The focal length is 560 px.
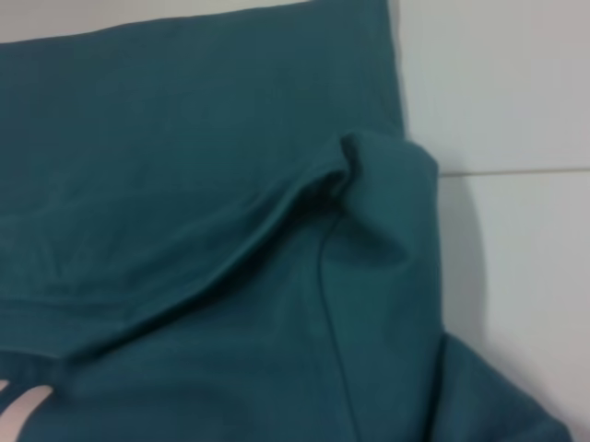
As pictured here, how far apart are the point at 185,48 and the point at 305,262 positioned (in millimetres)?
238

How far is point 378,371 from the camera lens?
8.56 inches

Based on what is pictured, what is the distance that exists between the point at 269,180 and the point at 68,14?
0.303m

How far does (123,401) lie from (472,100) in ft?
0.811

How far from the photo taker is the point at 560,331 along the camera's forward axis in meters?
0.231

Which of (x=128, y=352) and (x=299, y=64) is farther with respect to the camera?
(x=299, y=64)

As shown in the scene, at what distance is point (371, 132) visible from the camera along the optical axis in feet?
0.973

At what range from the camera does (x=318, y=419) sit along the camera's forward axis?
22.1 centimetres

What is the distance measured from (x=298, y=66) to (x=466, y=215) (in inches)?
6.61

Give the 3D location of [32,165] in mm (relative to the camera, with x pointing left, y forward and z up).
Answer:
(172, 361, 37)

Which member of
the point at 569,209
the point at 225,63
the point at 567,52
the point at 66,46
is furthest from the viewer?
the point at 66,46

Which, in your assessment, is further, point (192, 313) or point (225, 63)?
point (225, 63)

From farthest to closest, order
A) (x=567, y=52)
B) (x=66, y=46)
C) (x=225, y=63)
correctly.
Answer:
(x=66, y=46) > (x=225, y=63) > (x=567, y=52)

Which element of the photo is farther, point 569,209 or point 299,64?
point 299,64

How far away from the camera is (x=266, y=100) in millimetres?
363

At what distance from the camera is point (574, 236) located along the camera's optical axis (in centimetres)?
25.9

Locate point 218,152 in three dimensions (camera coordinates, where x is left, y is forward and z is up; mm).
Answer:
(50, 338, 43)

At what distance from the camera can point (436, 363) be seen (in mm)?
218

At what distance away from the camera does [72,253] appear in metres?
0.304

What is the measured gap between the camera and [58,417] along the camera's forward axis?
0.241 metres

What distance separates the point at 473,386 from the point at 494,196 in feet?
0.359

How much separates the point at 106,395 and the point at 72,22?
1.176 feet

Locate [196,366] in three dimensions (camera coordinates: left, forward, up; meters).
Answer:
(0.045, 0.245, -0.063)
